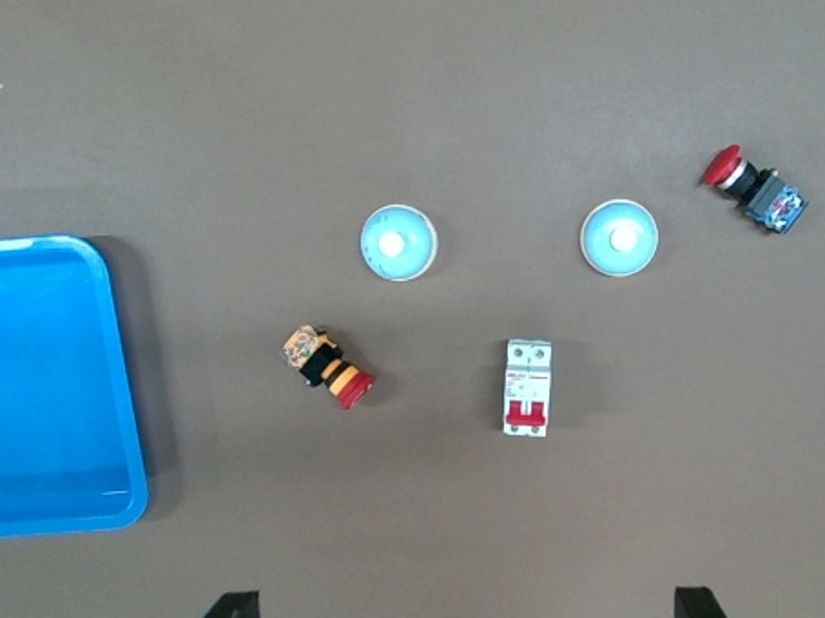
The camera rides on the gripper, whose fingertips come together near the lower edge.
Input: Is the fingertip distance to the light blue dome bell at (x=397, y=236) shorter than 30 centimeters? Format: JSON
Output: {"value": false}
